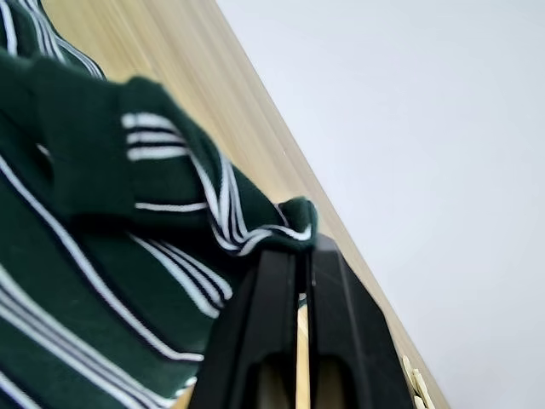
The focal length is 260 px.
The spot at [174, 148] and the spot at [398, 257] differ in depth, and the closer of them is the spot at [174, 148].
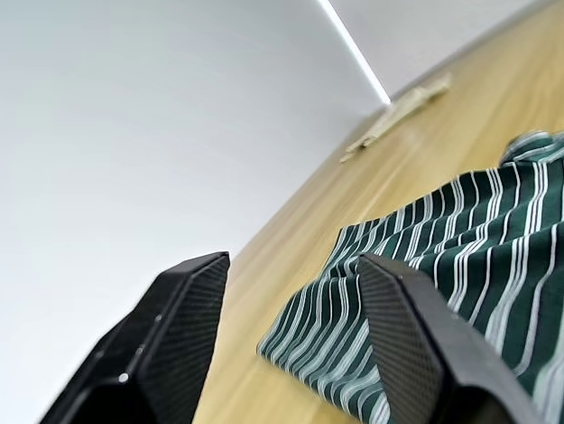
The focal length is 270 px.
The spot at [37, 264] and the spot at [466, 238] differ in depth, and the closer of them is the spot at [466, 238].
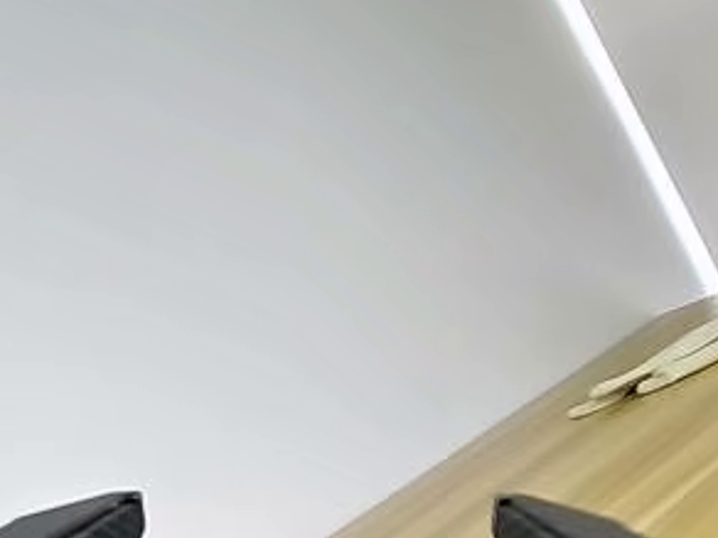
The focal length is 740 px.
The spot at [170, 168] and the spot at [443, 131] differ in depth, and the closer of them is the spot at [170, 168].
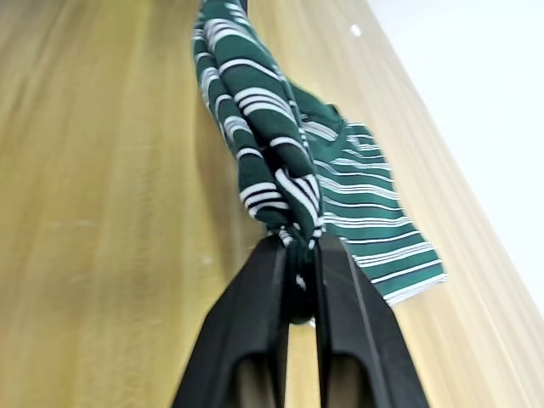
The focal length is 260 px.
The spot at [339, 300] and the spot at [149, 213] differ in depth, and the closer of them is the spot at [339, 300].
